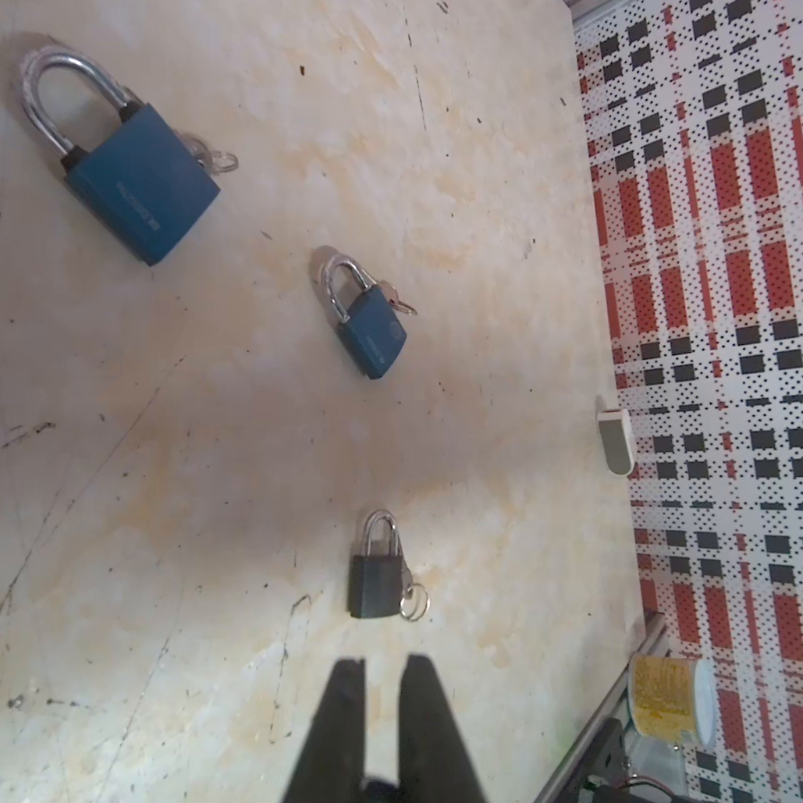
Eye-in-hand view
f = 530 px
Query: If a marble started at the padlock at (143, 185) and rolled straight toward the left edge of the photo, would it cross the photo's centre line?
Result: no
Query: To set a sponge in the opposite half of the image from the padlock, should the robot put it in the left or right half?
Result: right
